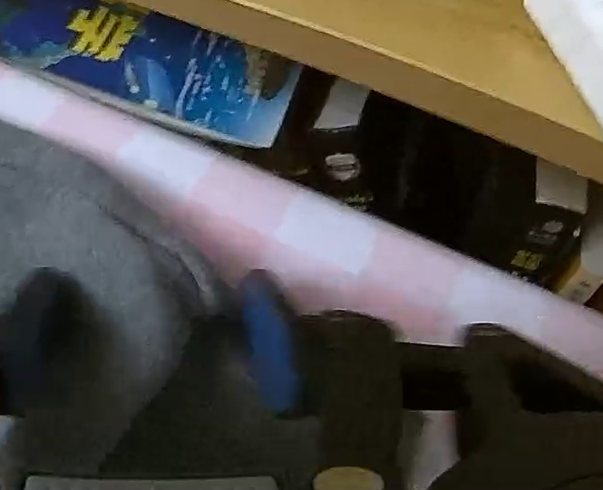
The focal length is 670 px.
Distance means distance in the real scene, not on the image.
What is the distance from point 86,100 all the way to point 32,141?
0.031 m

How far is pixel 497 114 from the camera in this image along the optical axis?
173 millimetres

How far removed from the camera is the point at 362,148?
30.2cm

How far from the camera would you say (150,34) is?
0.293 m

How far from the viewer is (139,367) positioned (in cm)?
13.5

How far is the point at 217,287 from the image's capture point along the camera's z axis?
0.496 feet

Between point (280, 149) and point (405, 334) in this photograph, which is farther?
point (280, 149)

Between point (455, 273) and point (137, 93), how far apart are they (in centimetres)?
16.4

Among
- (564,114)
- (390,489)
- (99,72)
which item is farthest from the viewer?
(99,72)

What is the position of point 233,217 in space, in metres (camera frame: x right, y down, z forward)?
(-0.019, -0.007, 0.185)

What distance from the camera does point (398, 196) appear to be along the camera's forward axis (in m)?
0.317

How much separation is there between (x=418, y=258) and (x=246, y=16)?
0.272 feet

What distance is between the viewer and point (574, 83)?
0.561 feet

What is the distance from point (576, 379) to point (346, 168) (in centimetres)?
22.6

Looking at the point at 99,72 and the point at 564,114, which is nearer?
the point at 564,114

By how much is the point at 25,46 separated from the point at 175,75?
0.233 ft

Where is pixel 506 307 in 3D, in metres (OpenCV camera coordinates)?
(0.057, 0.018, 0.180)

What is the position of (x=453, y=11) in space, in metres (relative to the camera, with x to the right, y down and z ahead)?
(0.046, -0.065, 0.184)

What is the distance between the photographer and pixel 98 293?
0.142 m

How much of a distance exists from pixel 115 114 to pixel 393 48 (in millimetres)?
87

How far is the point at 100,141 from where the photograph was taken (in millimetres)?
194

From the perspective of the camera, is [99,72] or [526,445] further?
[99,72]

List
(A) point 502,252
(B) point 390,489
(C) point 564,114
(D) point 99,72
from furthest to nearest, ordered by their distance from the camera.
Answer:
(A) point 502,252 → (D) point 99,72 → (C) point 564,114 → (B) point 390,489
